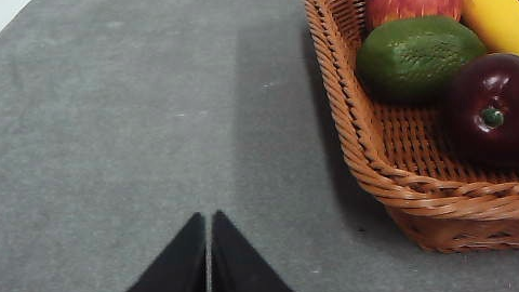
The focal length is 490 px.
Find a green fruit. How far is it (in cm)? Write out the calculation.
Location: (411, 56)
Edge pixels: (370, 94), (453, 19)
Apparent size = √((453 - 370)² + (94 - 19)²) = 112 px
True size ≈ 7.1 cm
Depth = focal length × true size / apparent size = 490 × 7.1 / 112 = 31.1 cm
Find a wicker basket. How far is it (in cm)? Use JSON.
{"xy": [452, 204], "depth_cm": 19.7}
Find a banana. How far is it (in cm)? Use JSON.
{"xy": [507, 27], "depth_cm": 33.9}
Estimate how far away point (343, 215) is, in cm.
27.5
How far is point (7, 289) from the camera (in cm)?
25.7
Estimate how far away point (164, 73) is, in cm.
43.4
